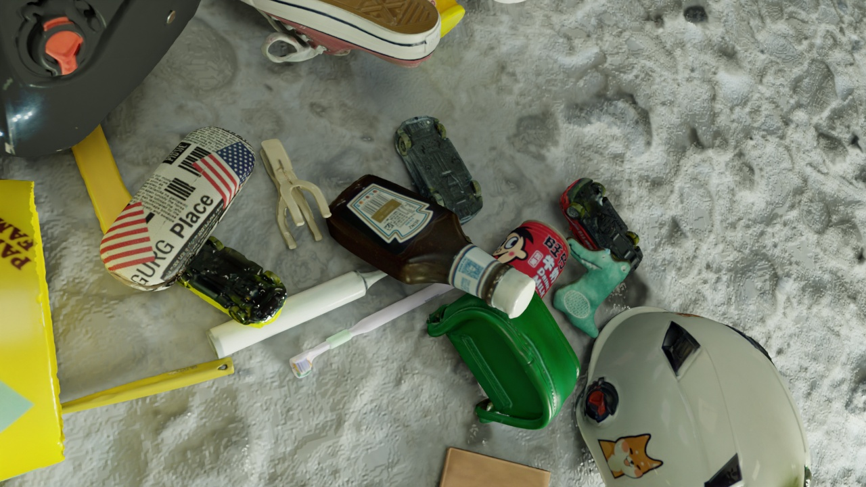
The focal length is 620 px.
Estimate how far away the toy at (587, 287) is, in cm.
66.2
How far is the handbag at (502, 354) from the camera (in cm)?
56.8
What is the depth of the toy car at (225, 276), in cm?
51.8
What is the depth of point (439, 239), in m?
0.52
